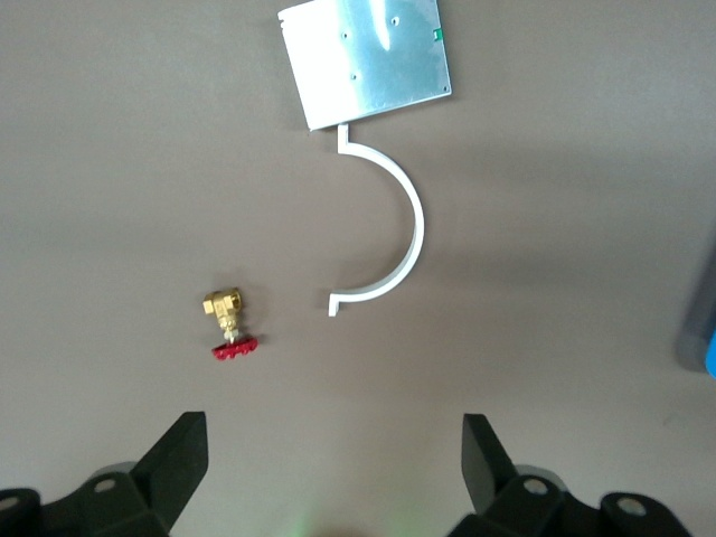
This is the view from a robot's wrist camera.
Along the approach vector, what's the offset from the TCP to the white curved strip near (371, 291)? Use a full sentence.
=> Only counting the approach direction, the white curved strip near (371, 291) is forward of the fingertip plane by 0.300 m.
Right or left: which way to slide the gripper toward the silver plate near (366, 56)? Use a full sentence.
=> To line up with the silver plate near (366, 56), the gripper must shift right.
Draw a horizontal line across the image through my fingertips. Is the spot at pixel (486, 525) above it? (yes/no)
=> No.
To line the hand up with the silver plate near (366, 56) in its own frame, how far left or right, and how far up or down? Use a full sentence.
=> The sideways and vertical offset from the gripper's axis to the silver plate near (366, 56) is 0.014 m right and 0.229 m up.
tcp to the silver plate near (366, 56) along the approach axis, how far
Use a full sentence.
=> Measured along the approach axis, the fingertips are short of the silver plate near (366, 56) by 0.226 m.
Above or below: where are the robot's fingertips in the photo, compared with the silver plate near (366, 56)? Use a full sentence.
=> The robot's fingertips appear below the silver plate near (366, 56) in the photo.
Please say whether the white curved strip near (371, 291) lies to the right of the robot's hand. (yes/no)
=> Yes
